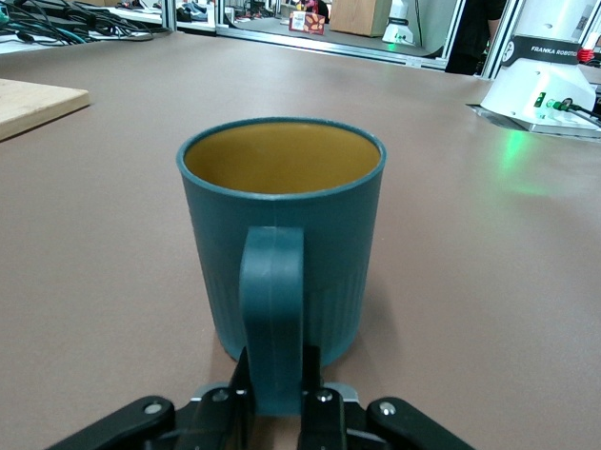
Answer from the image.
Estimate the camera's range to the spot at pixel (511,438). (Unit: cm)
15.5 centimetres
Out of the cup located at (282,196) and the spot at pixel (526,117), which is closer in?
The cup located at (282,196)
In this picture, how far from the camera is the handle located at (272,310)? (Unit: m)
0.108 metres
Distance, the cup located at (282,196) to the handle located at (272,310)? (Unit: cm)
3.6 centimetres
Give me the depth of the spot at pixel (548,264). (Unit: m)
0.281 metres
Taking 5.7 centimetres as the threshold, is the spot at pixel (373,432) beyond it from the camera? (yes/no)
Yes
